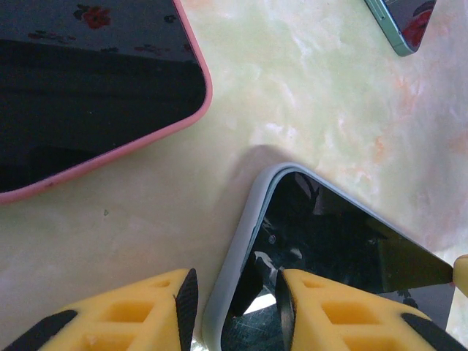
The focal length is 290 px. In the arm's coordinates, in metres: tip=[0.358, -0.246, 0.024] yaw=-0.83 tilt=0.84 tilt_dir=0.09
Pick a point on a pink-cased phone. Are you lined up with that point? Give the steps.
Pink-cased phone: at (88, 88)
Spot straight below the gripper: (229, 262)
Error right in the picture ≈ -0.048 m
Error up in the picture ≈ 0.048 m
Picture right, in the arm's axes = (cos(yaw), sin(yaw)) = (cos(-0.83), sin(-0.83)) = (0.675, -0.738)
Picture up, in the arm's axes = (-sin(yaw), cos(yaw)) = (0.738, 0.675)
Move = error right × picture right + error up × picture up = -0.048 × (0.675, -0.738) + 0.048 × (0.738, 0.675) = (0.003, 0.068) m
Target = tip + move = (0.358, -0.246) + (0.003, 0.068) = (0.361, -0.178) m
Distance to move = √(0.003² + 0.068²) = 0.068 m
Lined up (within 0.02 m)? 0.068 ≥ 0.02, so no
